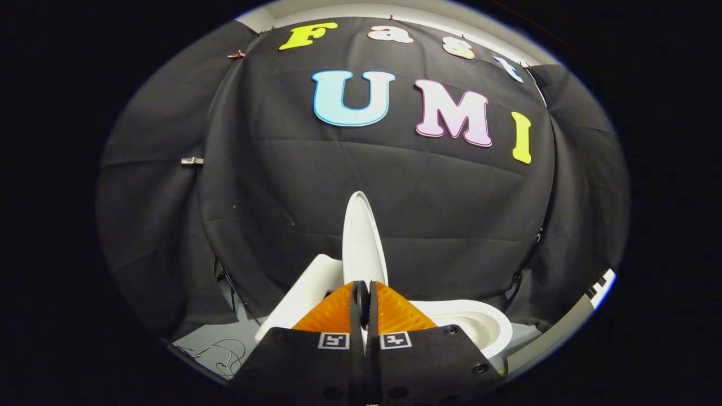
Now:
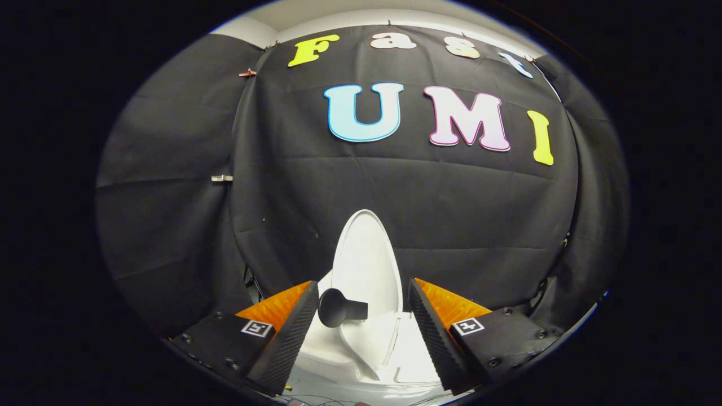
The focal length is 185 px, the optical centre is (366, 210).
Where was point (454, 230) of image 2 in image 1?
[433, 220]
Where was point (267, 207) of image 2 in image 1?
[239, 193]
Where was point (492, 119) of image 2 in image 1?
[478, 115]
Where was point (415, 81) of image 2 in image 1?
[408, 73]
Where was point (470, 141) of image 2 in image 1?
[455, 134]
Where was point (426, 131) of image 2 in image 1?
[413, 121]
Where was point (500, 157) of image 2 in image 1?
[481, 152]
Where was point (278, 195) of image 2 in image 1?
[252, 180]
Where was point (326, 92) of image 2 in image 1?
[314, 76]
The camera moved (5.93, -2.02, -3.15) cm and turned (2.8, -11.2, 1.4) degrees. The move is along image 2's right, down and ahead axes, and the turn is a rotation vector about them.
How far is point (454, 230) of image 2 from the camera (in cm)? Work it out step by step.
Same point in image 1: (433, 220)
Lens distortion: too large to triangulate
Depth: about 69.7 cm
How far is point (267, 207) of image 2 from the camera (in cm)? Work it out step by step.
Same point in image 1: (239, 193)
Lens distortion: too large to triangulate
Depth: about 80.2 cm
